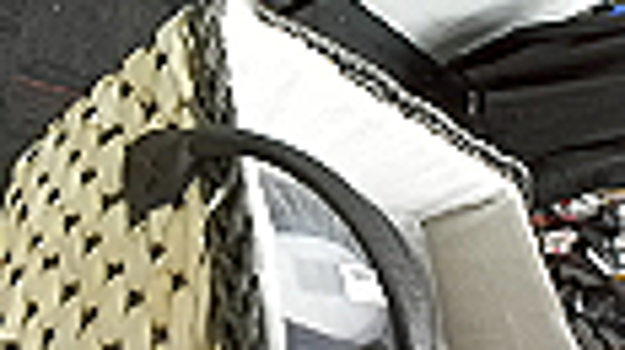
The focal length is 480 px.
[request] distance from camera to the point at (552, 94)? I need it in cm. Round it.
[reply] 149
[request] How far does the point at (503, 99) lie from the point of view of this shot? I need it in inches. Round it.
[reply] 62
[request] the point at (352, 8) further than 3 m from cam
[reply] no
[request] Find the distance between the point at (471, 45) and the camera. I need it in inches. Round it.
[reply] 81
